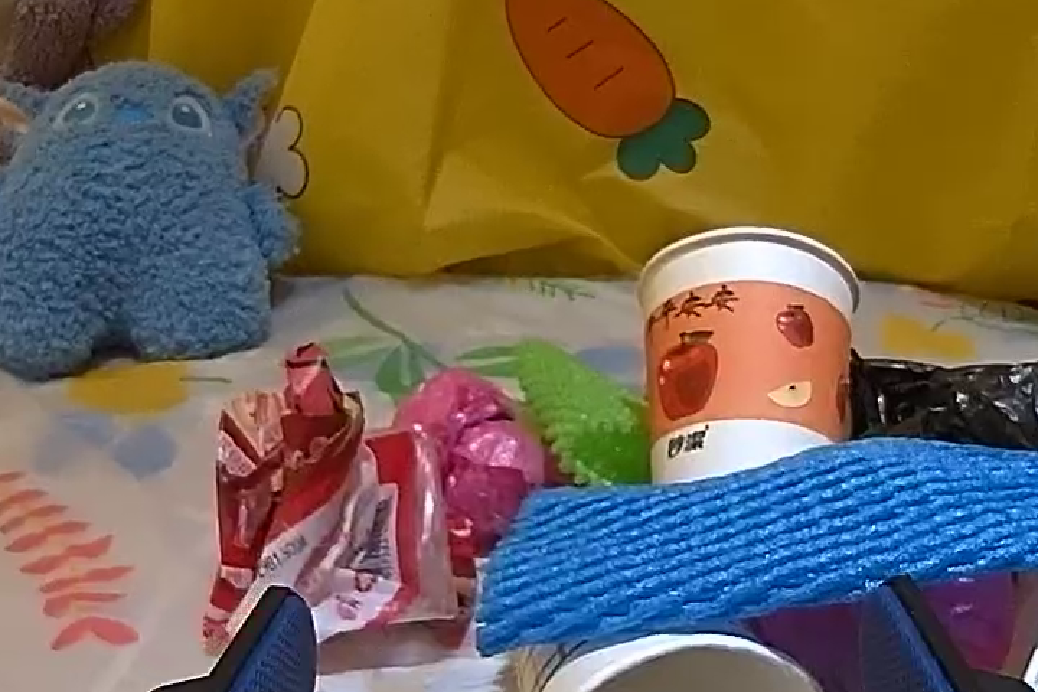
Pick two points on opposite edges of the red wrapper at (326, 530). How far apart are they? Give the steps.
True size: about 8.2 cm
Opposite edges: (316, 346), (332, 635)
Size in pixels = sqrt((332 - 316)^2 + (635 - 346)^2) = 289 px
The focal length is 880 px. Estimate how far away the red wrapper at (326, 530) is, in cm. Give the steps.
Distance from the camera = focal length * true size / size in pixels = 880 * 8.2 / 289 = 25.0 cm
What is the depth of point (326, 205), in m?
0.489
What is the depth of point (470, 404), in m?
0.300
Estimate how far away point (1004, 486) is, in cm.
17.4
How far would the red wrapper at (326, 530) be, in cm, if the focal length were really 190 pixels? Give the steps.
Distance from the camera = focal length * true size / size in pixels = 190 * 8.2 / 289 = 5.4 cm
